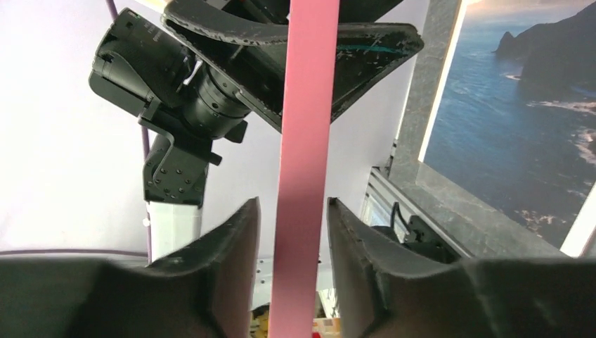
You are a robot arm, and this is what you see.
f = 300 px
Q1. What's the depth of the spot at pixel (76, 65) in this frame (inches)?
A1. 22.4

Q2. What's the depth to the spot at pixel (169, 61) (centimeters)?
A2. 23.9

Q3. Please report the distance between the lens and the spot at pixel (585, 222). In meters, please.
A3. 0.299

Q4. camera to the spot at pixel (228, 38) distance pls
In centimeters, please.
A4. 14.7

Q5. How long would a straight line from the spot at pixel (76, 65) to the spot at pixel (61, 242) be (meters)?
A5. 0.409

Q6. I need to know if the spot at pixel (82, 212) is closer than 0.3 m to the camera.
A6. Nope

